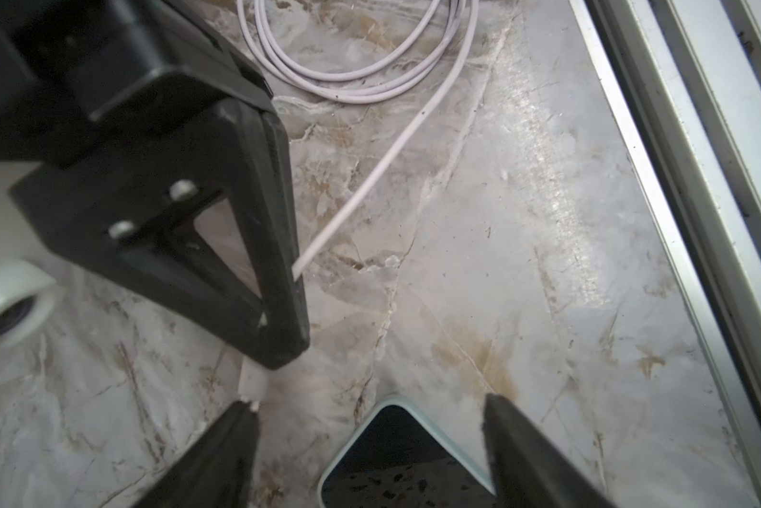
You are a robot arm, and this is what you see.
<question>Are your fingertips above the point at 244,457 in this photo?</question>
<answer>yep</answer>
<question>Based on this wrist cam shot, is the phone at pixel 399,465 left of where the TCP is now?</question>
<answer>nope</answer>
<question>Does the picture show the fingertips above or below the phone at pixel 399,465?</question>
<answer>above</answer>
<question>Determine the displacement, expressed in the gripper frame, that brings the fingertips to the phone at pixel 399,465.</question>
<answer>right by 1.6 cm, then down by 9.3 cm, then forward by 3.8 cm</answer>
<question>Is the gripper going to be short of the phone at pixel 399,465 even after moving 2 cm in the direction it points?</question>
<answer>yep</answer>
